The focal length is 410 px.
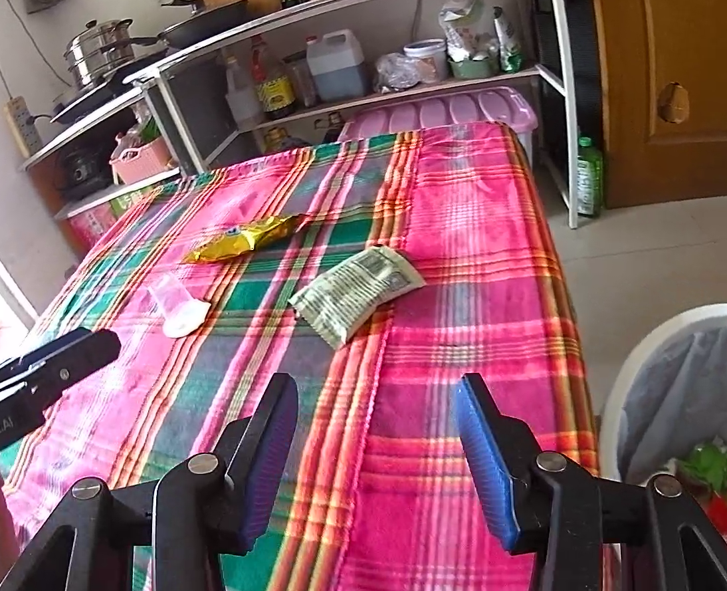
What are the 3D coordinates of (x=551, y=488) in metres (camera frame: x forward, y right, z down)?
(0.069, 0.037, 0.038)

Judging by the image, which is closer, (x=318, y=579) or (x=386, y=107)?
(x=318, y=579)

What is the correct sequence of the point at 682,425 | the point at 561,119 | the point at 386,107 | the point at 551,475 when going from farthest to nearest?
1. the point at 386,107
2. the point at 561,119
3. the point at 682,425
4. the point at 551,475

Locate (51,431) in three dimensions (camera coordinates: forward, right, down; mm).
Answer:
(264, -270, 120)

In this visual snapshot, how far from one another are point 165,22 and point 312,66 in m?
0.652

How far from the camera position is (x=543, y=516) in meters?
0.065

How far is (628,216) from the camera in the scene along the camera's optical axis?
1.009 meters

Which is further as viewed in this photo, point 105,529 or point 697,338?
point 697,338

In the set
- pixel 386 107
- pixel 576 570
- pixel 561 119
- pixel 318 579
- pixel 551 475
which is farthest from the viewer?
pixel 386 107

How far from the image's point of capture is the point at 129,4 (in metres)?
1.068

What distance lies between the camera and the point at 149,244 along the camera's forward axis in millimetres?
466

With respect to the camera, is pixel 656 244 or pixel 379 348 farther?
pixel 656 244

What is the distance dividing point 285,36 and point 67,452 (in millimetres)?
1300

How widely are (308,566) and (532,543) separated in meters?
0.133

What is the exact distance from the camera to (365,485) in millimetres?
182

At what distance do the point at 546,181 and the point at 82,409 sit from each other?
4.446 ft

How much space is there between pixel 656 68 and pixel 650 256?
508 millimetres

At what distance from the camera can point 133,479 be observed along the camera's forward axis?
21.4cm

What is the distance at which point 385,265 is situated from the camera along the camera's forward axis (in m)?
0.283

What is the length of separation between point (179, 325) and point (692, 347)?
41.0 cm

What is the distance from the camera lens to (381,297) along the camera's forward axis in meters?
0.264

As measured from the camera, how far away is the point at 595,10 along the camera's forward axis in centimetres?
69.6

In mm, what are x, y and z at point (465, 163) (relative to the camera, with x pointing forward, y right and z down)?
(389, 102, -132)
